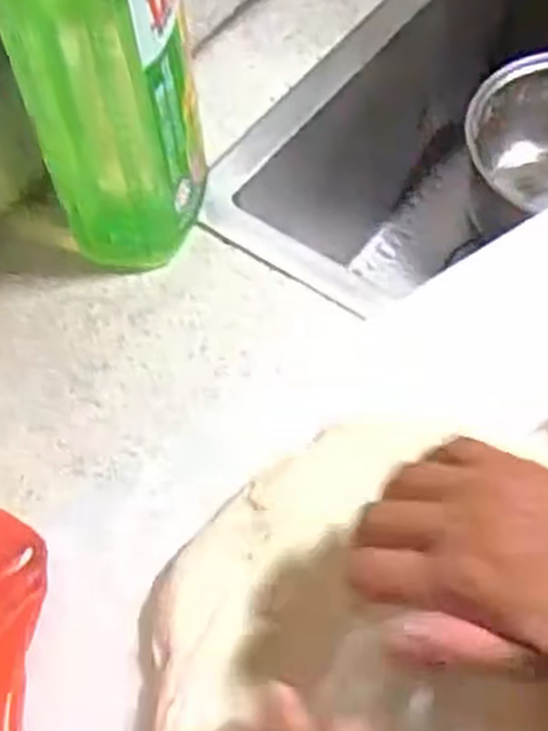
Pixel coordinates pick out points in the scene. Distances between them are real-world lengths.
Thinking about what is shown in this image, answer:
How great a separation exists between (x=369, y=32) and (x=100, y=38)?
0.270 metres

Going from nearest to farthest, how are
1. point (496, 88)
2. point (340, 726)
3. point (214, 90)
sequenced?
point (340, 726) < point (214, 90) < point (496, 88)

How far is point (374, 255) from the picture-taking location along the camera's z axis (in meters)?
0.847

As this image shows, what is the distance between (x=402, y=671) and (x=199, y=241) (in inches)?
12.63

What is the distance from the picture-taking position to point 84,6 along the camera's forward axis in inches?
19.34

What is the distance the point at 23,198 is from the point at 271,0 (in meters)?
0.244

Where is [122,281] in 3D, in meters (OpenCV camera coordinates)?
(-0.090, -0.050, 0.585)

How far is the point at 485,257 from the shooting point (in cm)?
56.7

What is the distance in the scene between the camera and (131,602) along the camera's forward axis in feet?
1.522

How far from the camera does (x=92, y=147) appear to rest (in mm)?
551

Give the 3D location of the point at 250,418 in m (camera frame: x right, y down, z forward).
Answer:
(-0.012, 0.031, 0.532)

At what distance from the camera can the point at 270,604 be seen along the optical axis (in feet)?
1.459

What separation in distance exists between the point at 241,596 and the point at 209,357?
0.511 ft

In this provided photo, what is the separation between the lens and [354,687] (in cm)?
36.7

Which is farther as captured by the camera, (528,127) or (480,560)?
(528,127)

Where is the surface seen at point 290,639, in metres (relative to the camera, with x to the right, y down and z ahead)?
(0.008, 0.125, 0.424)

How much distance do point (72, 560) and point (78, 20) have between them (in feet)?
0.892

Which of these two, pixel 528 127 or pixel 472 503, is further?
pixel 528 127

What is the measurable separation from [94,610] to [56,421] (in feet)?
0.417

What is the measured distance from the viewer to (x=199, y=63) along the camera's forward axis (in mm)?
688

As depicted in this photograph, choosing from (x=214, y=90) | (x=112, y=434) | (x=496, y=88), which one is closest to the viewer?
(x=112, y=434)

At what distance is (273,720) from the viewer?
1.234 ft
